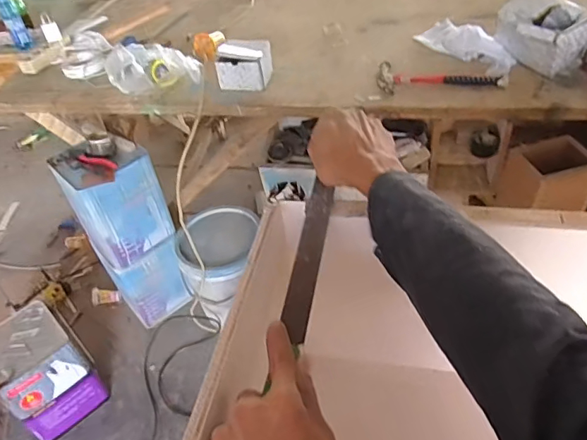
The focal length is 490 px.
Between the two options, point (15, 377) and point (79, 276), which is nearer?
point (15, 377)

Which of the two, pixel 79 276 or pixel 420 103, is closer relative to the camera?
pixel 420 103

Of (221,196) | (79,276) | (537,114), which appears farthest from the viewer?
(221,196)

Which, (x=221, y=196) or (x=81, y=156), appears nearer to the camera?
(x=81, y=156)

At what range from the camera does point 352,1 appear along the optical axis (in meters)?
1.625

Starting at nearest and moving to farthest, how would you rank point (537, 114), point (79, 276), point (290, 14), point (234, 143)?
1. point (537, 114)
2. point (234, 143)
3. point (290, 14)
4. point (79, 276)

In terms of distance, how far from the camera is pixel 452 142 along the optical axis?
4.259 feet

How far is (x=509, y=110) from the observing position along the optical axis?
3.839ft

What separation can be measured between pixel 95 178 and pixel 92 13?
2.625ft

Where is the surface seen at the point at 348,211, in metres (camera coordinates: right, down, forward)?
(0.054, -0.008, 0.484)

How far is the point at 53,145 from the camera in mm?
2579

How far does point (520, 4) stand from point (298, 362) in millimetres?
1213

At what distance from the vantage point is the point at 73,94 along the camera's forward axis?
4.574ft

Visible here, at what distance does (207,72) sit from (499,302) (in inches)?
46.62

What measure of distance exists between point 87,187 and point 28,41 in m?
0.723

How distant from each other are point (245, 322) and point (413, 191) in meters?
0.181

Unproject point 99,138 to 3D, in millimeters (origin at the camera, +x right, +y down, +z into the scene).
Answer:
(-559, -235, 1403)

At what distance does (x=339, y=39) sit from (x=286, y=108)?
0.345m

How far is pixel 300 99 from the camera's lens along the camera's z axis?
1286 millimetres

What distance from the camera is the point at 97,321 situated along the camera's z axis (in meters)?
1.825

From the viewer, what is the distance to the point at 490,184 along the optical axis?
53.48 inches

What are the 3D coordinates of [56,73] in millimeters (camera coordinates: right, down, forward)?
(-694, -429, 1424)

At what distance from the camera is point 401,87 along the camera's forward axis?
1.250m
